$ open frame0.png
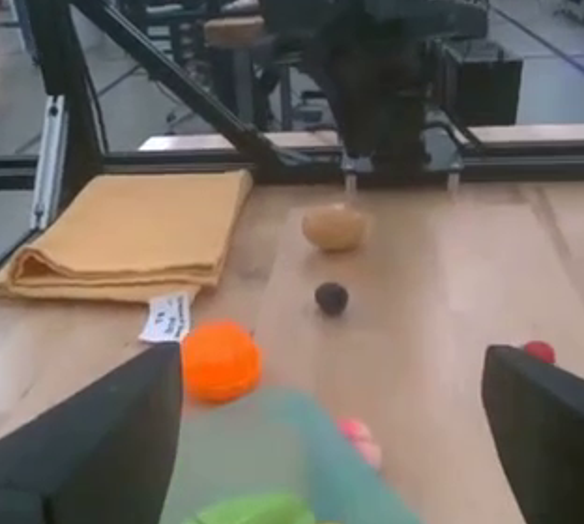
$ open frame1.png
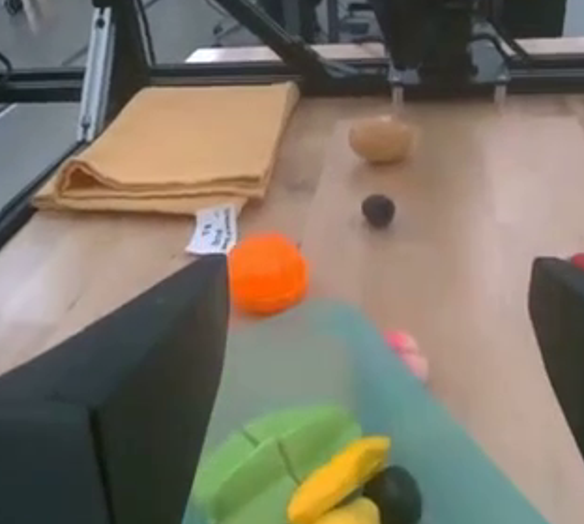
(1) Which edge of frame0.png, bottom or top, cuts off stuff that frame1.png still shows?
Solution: bottom
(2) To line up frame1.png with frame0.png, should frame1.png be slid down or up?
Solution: down
